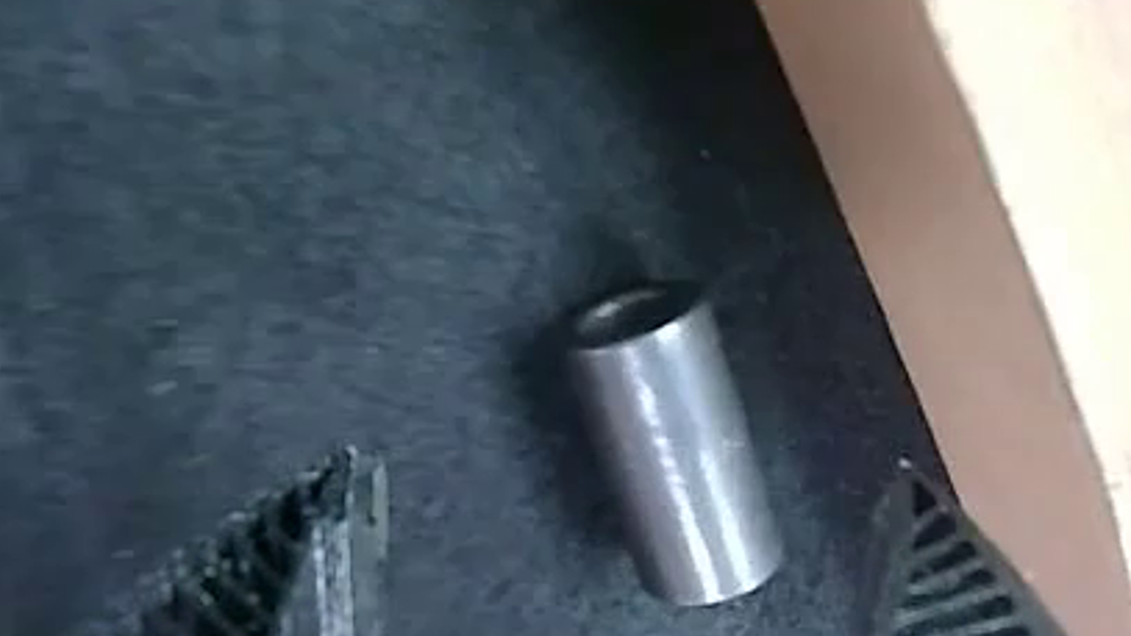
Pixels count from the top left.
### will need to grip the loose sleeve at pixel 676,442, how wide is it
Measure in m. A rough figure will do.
0.02 meters

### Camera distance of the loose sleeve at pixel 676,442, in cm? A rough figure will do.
16 centimeters

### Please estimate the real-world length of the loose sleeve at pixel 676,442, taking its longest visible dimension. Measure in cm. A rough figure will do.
4 centimeters

